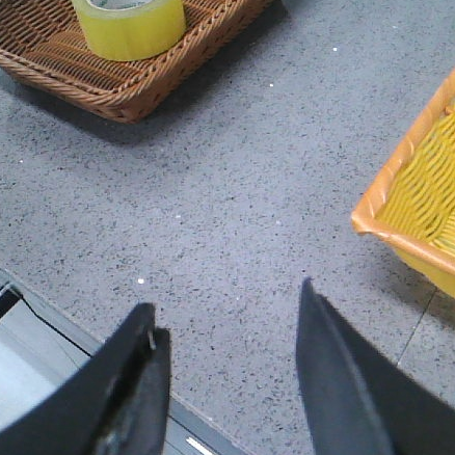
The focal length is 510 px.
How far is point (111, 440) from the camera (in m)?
0.068
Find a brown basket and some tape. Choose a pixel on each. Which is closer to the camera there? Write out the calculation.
Brown basket: pixel (26, 29), depth ≈ 56.8 cm
Tape: pixel (130, 10), depth ≈ 49.9 cm
Depths: 49.9 < 56.8
Answer: tape
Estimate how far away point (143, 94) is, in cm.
43.2
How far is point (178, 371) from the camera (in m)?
0.331
